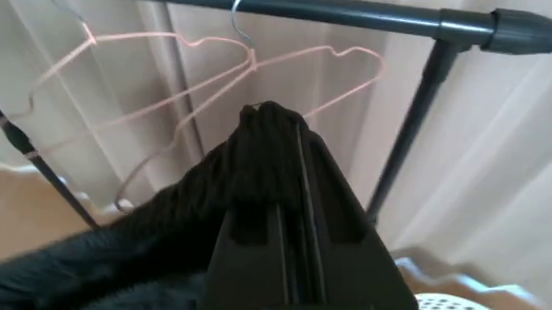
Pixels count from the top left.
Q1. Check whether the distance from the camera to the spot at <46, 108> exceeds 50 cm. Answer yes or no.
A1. Yes

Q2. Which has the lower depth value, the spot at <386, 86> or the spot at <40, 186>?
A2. The spot at <386, 86>

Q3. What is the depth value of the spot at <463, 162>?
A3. 79.8 cm

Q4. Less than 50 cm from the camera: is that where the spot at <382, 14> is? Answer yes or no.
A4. Yes

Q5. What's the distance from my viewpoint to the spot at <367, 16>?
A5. 30.2 cm

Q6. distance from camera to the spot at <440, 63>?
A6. 32.1 cm

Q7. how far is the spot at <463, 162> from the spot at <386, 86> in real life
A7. 29.4 cm

